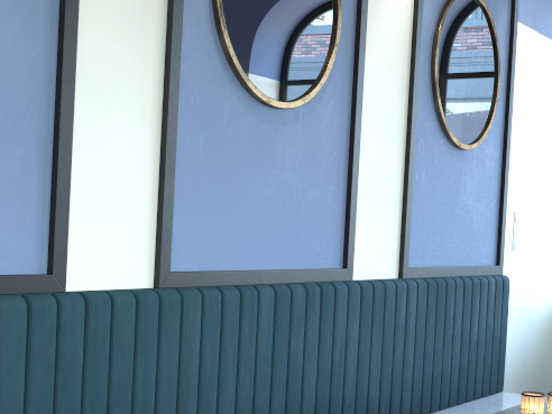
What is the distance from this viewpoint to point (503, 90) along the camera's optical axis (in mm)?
5852

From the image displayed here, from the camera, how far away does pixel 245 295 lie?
12.2 feet

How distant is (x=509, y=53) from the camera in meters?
5.89

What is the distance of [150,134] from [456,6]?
8.07 feet

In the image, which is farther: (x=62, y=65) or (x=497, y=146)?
(x=497, y=146)

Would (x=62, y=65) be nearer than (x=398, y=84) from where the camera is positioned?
Yes

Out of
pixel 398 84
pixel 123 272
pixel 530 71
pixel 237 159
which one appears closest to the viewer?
pixel 123 272

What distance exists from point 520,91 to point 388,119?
1.69 m

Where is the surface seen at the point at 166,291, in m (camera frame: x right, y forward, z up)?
(-0.37, 3.37, -0.28)

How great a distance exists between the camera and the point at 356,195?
14.6 feet

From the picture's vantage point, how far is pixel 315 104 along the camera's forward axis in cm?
419

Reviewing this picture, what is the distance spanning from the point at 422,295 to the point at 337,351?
825 mm

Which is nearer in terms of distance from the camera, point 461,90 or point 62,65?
point 62,65

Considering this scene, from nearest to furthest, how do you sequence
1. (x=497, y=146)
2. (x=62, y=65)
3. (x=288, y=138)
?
(x=62, y=65) < (x=288, y=138) < (x=497, y=146)

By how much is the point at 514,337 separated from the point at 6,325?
410 centimetres

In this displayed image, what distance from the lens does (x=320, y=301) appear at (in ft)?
13.6

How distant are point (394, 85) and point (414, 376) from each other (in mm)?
1428

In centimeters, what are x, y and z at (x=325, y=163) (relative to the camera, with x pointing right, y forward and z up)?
(22, 428, 19)

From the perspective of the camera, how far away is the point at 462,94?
17.6 feet

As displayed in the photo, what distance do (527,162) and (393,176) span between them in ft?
5.87

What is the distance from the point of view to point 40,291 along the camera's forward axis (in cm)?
296

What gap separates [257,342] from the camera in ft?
12.4

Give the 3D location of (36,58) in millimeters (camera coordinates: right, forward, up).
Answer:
(-695, 2955, 429)
